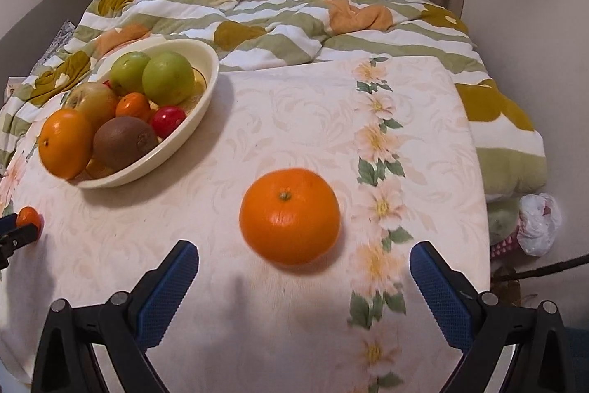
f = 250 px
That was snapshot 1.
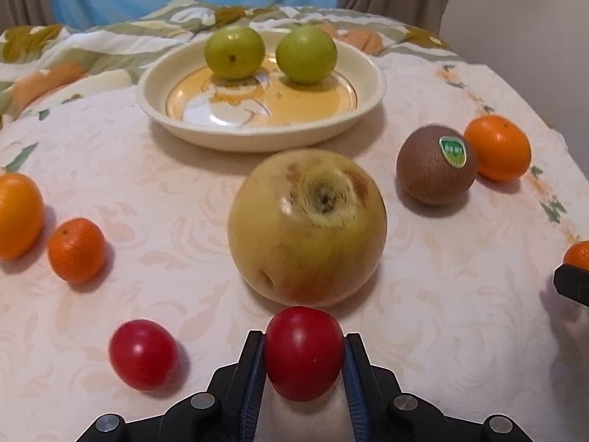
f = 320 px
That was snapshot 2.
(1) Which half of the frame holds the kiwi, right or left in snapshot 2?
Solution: right
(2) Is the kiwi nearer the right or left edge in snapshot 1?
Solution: left
